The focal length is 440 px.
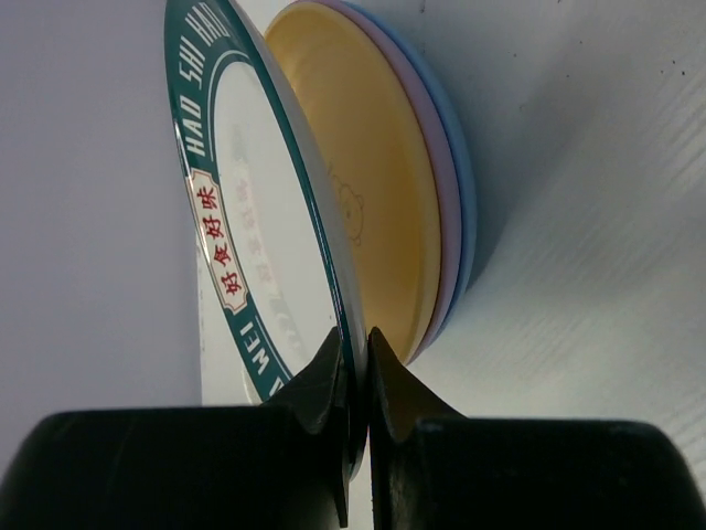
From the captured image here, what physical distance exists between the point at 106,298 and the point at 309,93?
0.491 metres

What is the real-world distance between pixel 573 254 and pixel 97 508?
182 millimetres

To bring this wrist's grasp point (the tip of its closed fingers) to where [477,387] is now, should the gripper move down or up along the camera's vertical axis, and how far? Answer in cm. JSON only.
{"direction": "down", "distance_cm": 4.7}

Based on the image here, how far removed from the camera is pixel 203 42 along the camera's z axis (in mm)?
171

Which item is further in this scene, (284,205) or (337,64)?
(284,205)

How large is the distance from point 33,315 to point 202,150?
0.445 meters

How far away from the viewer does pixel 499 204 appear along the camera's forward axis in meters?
0.196

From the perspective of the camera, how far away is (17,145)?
389 mm

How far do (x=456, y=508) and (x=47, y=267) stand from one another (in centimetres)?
58.8

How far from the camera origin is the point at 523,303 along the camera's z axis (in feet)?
0.666

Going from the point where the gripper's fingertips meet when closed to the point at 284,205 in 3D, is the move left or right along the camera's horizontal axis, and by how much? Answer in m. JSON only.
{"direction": "left", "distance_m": 0.037}

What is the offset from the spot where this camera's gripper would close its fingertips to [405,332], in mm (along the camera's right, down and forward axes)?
(21, 10, 47)

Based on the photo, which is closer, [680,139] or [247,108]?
[680,139]

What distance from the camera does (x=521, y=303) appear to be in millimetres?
204

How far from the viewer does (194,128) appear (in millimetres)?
221

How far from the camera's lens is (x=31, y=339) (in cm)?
54.5

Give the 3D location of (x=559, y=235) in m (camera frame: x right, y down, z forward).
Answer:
(0.082, -0.015, 0.179)

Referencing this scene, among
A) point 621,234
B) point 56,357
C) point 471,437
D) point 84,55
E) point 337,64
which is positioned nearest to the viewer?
point 471,437

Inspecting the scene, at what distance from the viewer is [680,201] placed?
0.142 m

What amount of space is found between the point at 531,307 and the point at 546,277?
0.71 inches

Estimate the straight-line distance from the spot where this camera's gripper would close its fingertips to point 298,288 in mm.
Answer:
85

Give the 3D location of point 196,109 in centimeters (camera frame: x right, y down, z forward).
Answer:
(-8.1, -8.0, 21.2)

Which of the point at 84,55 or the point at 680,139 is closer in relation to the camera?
the point at 680,139

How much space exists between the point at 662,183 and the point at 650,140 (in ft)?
0.049

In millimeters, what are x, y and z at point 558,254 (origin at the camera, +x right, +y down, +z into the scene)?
(83, -7, 181)

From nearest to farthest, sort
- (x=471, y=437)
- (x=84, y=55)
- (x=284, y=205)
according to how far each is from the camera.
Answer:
(x=471, y=437)
(x=284, y=205)
(x=84, y=55)

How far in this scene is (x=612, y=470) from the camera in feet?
0.101
